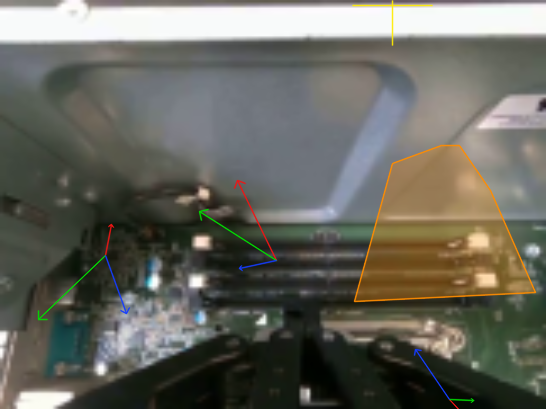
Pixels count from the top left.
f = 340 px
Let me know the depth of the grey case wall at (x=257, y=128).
It's roughly 10.6 cm from the lens.
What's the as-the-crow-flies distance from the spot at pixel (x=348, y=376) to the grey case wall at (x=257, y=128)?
It's about 7.5 cm.
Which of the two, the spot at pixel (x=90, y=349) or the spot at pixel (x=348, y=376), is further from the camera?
The spot at pixel (x=90, y=349) is the more distant one.
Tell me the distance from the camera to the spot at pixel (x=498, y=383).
I'd estimate 8.3 cm.
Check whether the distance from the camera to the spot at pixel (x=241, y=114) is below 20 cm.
yes
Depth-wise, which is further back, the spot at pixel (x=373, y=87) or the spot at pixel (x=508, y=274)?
I'd go with the spot at pixel (x=508, y=274).
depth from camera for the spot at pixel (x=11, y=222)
Somewhere near 11.1 cm.
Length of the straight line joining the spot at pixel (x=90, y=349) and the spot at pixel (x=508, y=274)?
23.1 cm or so.
